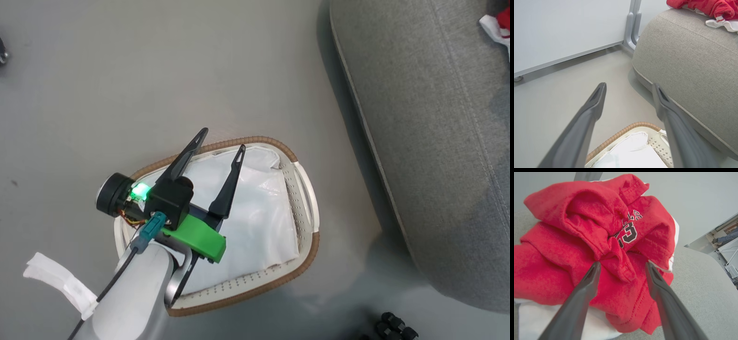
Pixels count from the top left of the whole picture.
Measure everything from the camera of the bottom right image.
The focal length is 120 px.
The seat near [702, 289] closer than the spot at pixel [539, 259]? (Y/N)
N.
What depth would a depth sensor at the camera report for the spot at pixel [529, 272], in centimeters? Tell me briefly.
The depth of the spot at pixel [529, 272] is 8 cm.
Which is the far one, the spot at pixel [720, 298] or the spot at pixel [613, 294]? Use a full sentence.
Seen from the camera, of the spot at pixel [720, 298] and the spot at pixel [613, 294] the further one is the spot at pixel [720, 298].
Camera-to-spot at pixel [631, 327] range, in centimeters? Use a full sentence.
The camera sees the spot at pixel [631, 327] at a depth of 11 cm.
